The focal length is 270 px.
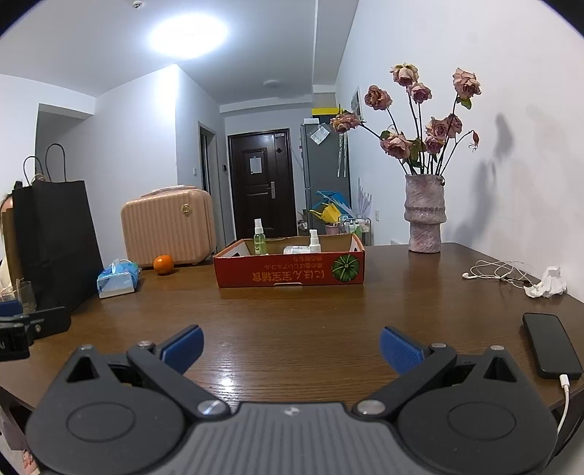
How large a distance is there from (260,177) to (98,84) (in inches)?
131.29

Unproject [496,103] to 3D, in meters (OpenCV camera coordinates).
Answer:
(0.582, -0.452, 0.510)

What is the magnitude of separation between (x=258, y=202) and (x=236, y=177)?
2.172ft

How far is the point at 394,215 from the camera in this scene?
5.574 ft

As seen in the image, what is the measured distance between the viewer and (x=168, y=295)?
577 millimetres

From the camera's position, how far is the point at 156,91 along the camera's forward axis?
8.244 feet

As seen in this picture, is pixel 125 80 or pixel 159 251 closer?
pixel 159 251

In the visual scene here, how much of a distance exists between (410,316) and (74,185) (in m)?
0.869

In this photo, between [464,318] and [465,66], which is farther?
[465,66]

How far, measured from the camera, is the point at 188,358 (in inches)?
4.73

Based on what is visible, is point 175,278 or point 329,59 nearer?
point 175,278

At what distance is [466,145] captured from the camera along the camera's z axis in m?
0.734

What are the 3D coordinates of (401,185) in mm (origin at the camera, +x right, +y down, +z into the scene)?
(653, -459, 1503)

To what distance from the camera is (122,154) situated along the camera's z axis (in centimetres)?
269.4

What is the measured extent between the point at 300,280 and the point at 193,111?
359.8cm

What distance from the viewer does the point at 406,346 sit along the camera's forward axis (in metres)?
0.109

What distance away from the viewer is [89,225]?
2.064ft
